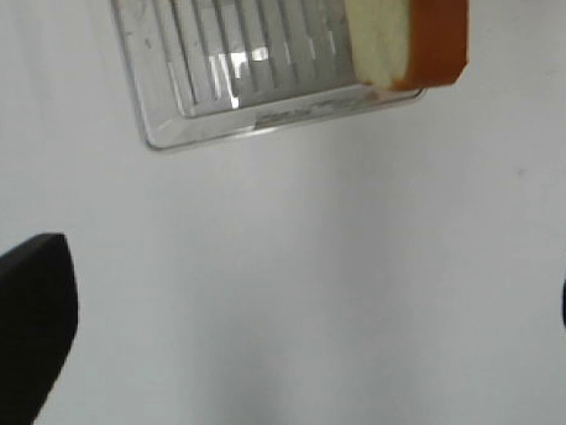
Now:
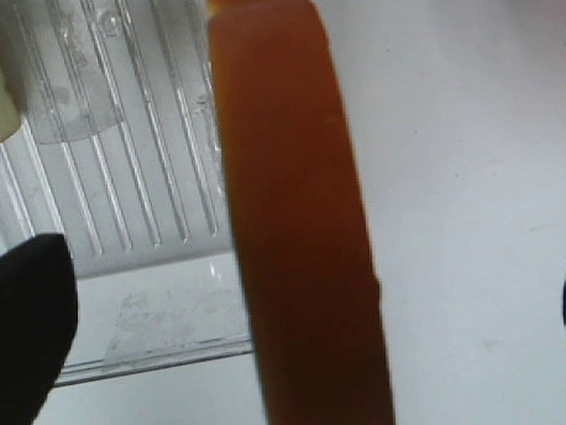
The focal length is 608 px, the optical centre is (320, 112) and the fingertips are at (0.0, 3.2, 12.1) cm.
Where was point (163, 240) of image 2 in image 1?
[280, 82]
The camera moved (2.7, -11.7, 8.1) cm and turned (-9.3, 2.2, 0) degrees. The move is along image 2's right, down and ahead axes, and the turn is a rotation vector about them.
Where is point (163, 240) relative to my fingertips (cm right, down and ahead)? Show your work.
Match in image 1: (280, 82)
Lens distortion: small
With the camera's turn undone = (280, 82) rotated by (9.3, -2.2, 0) degrees = (255, -19)
Shift in y = -19 - 240 = -259 px
Pixels from centre = -19 - 112 = -131 px
Depth = (focal length * move down - pixels from centre * move ahead) / shift = (608 * (-11.7) - (-131) * 8.1) / (-259) = (-7113.6 - (-1061.1)) / (-259) = -6052.5 / (-259) = 23.4 cm
Right of the camera = (x - centre x) * depth / focal length = (163 - 320) * 23.4 / 608 = -6.0 cm
Down from the camera = (y - centre y) * depth / focal length = (240 - 112) * 23.4 / 608 = 4.9 cm
From the fingertips = (right, down, depth) - fingertips = (-6.0, 4.9, 23.4) - (0.0, 3.2, 12.1) = (-6.0, 1.7, 11.3) cm
Is that point where the fingertips would close? no
